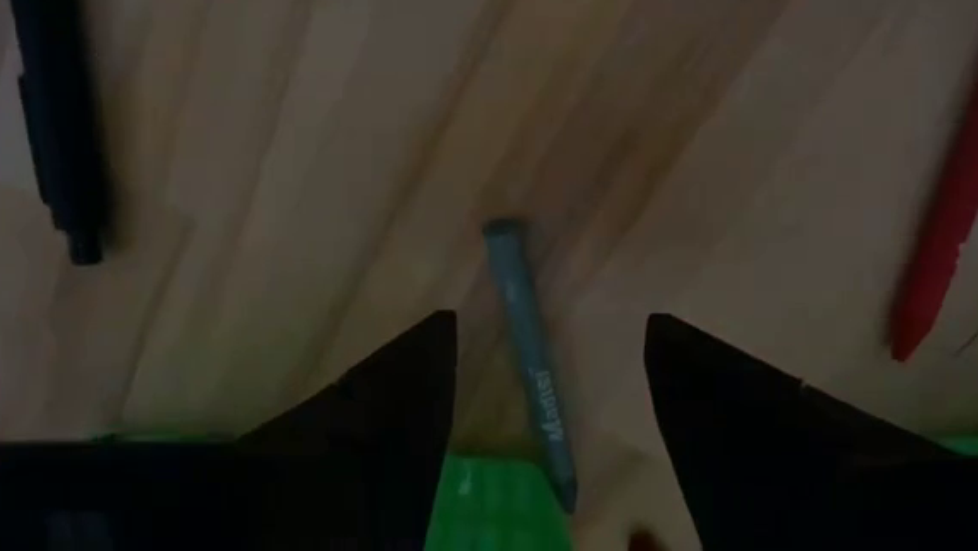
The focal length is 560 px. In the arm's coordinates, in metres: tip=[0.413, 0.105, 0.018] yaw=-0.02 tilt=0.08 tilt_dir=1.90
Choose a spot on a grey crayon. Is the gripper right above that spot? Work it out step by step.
Grey crayon: pixel (529, 358)
Going straight down, the gripper lands at: (556, 296)
Error right in the picture ≈ -0.007 m
Error up in the picture ≈ -0.015 m
Picture right, in the arm's axes = (cos(yaw), sin(yaw)) = (cos(-0.02), sin(-0.02)) = (1.000, -0.020)
Picture up, in the arm's axes = (-sin(yaw), cos(yaw)) = (0.020, 1.000)
Move = error right · picture right + error up · picture up = -0.007 · (1.000, -0.020) + (-0.015) · (0.020, 1.000) = (-0.007, -0.015) m
Goal = tip + move = (0.413, 0.105) + (-0.007, -0.015) = (0.406, 0.090) m
Distance to move = √((-0.007)² + (-0.015)²) = 0.017 m
Lined up (within 0.02 m)? 0.017 < 0.02, so yes
